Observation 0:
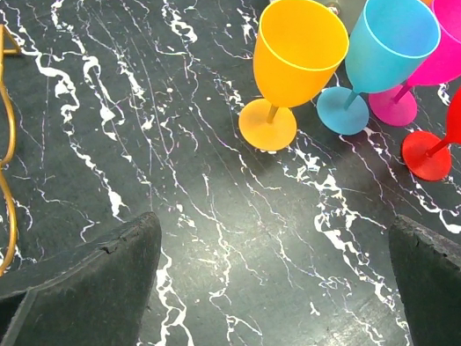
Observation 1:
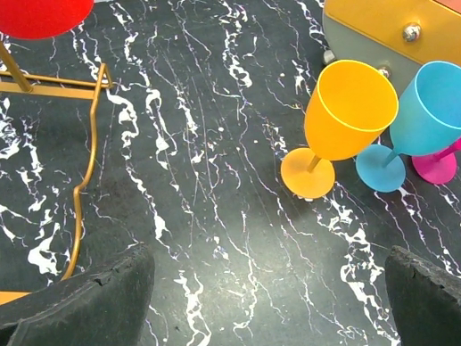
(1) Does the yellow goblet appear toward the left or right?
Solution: right
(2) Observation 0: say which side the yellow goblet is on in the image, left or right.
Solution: right
